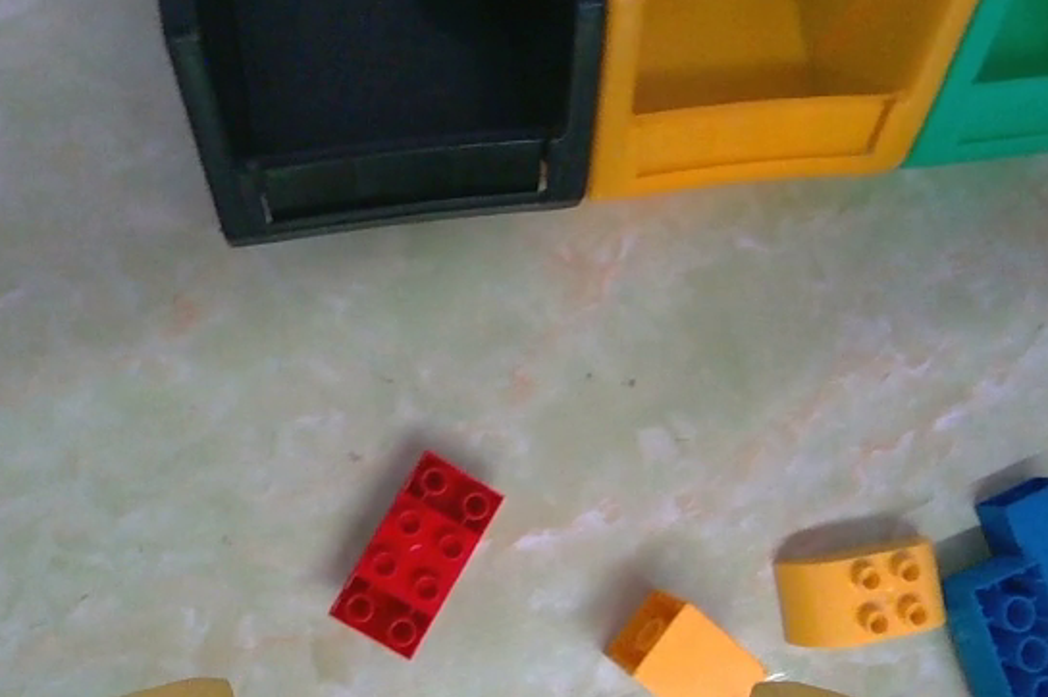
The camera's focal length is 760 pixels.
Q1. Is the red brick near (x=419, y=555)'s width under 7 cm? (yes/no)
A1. yes

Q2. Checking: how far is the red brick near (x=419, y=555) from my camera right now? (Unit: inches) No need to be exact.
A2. Around 10 in.

